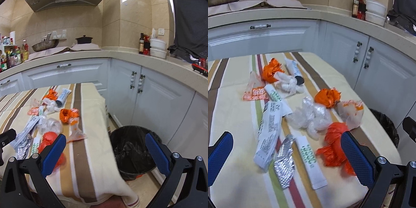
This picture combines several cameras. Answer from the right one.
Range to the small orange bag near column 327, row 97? 26.9 centimetres
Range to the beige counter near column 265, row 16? 55.5 centimetres
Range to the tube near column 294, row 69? 32.9 centimetres
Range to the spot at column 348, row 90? 34.6 centimetres
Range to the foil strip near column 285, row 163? 16.8 centimetres
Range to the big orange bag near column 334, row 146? 18.2 centimetres
